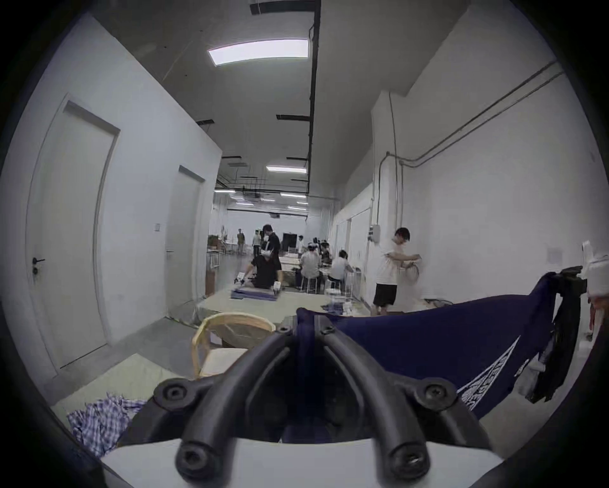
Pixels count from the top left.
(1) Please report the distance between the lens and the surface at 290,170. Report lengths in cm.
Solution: I'd say 513 centimetres.
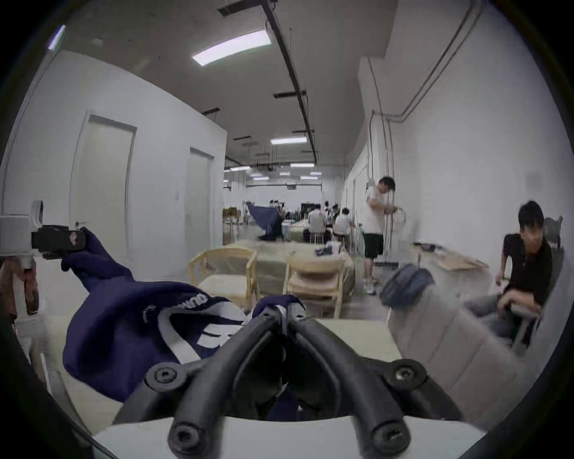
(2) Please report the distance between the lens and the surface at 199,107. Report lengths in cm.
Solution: I'd say 484 centimetres.
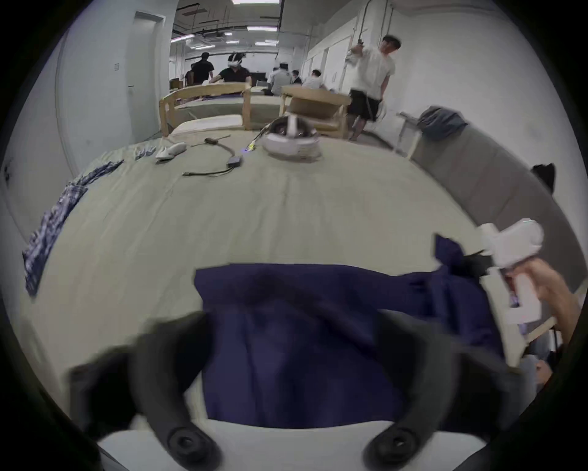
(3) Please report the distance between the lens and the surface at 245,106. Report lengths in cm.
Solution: I'd say 83 centimetres.
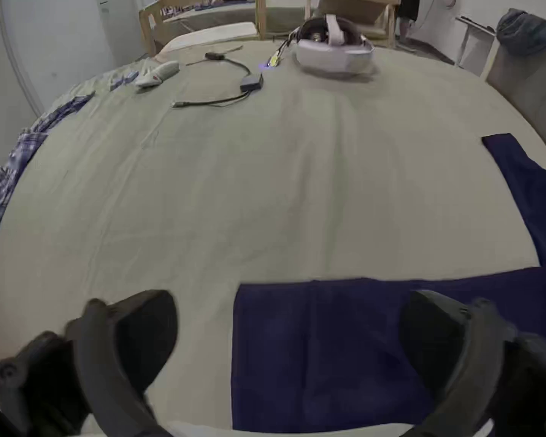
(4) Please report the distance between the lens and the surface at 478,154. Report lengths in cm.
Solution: I'd say 24 centimetres.
